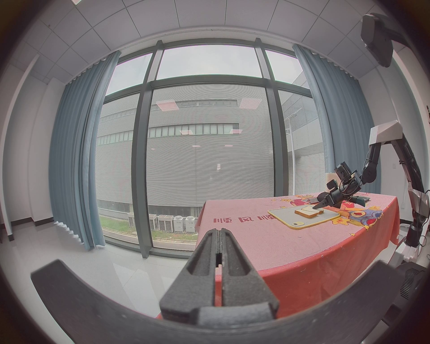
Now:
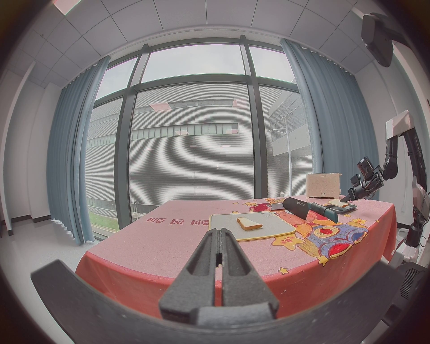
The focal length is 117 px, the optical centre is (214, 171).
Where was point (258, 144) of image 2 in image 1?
[279, 145]
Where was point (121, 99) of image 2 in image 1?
[134, 96]
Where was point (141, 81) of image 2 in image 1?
[156, 78]
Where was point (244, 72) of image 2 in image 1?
[260, 75]
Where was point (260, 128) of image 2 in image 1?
[281, 130]
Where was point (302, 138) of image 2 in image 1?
[314, 140]
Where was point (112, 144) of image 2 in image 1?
[127, 142]
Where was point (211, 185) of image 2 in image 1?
[234, 184]
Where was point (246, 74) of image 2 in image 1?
[264, 77]
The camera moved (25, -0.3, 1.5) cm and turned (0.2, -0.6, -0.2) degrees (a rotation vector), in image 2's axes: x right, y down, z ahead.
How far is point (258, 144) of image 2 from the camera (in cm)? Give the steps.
Match in image 1: (279, 145)
Lens distortion: too large to triangulate
Depth ~ 103.8 cm
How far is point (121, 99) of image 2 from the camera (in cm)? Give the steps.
Match in image 1: (134, 96)
Lens distortion: too large to triangulate
Depth ~ 110.2 cm
